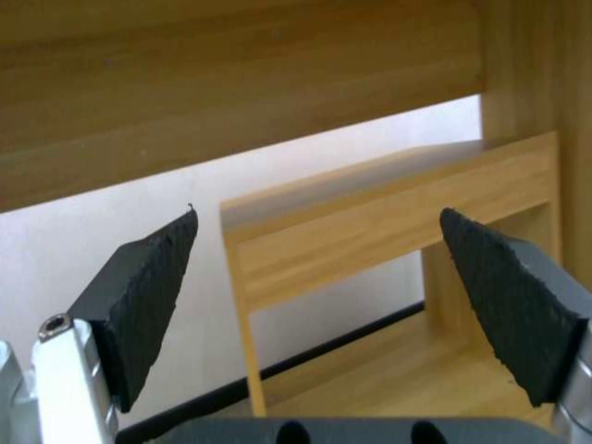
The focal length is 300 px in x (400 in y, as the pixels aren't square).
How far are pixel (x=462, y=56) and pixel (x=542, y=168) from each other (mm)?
257 mm
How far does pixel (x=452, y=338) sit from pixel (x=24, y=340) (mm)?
1122 mm
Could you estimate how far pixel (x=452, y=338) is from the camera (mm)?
813 mm
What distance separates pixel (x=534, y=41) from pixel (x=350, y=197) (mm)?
447 mm
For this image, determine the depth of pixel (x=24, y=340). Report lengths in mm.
753 mm
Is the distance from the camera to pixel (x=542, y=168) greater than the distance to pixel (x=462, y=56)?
Nope
